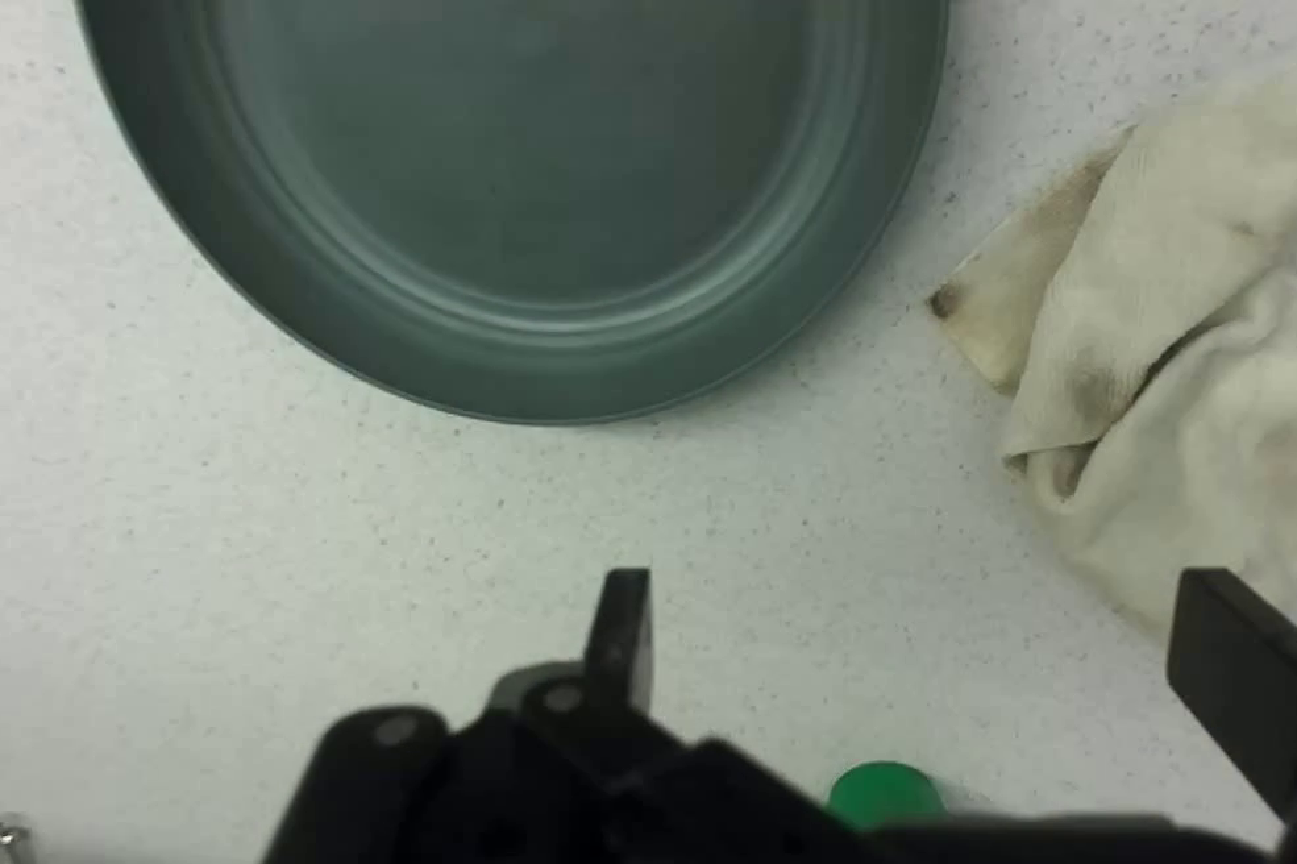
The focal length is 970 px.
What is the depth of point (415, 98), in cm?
31.7
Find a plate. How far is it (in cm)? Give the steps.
Location: (533, 173)
Opposite edges: (170, 212), (893, 212)
Apparent span = 893 - 170 = 723 px
Actual span ≈ 22.9 cm
Depth = focal length * actual span / apparent span = 970 * 22.9 / 723 = 30.7 cm
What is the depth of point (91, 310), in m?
0.36
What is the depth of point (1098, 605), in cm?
40.4
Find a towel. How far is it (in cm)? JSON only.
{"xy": [1172, 262], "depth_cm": 32.6}
